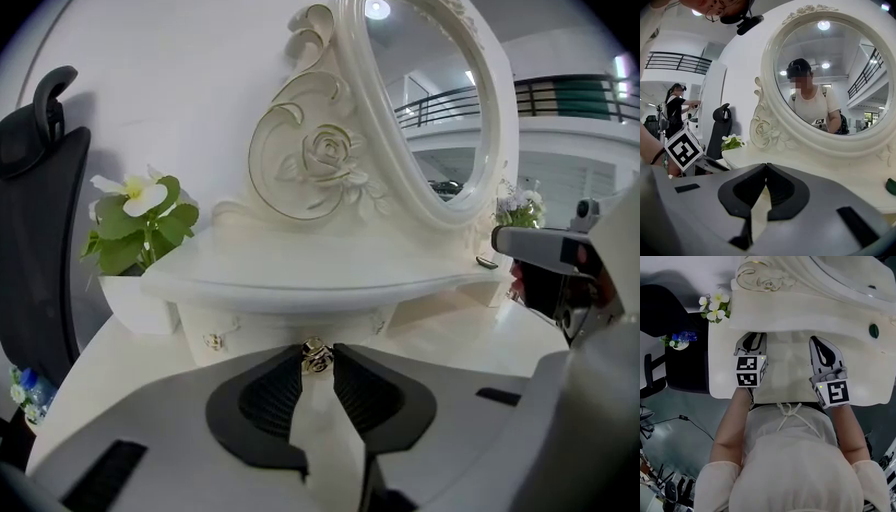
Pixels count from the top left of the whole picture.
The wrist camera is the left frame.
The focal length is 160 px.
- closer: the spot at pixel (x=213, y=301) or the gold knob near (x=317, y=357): the spot at pixel (x=213, y=301)
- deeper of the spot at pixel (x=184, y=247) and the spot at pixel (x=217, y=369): the spot at pixel (x=184, y=247)
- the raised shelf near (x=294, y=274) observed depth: 3.4in
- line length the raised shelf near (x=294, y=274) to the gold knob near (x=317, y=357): 2.4in
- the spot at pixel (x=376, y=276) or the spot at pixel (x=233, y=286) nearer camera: the spot at pixel (x=233, y=286)
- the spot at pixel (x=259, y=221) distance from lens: 7.0in
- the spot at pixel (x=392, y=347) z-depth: 6.4in
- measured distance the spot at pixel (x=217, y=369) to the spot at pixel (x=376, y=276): 4.1in
